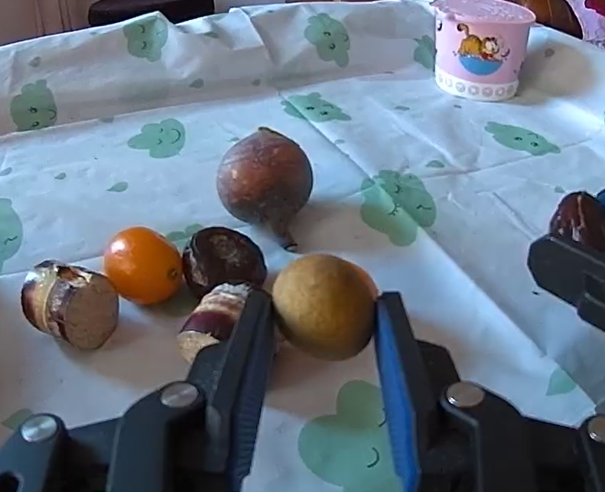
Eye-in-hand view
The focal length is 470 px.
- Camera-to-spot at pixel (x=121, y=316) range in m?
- 0.196 m
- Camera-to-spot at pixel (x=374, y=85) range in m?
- 0.411 m
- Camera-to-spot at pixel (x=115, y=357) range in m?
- 0.179 m
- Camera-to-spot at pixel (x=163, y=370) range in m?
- 0.175 m
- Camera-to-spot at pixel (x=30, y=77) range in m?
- 0.345 m
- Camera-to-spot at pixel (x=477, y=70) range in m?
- 0.378 m
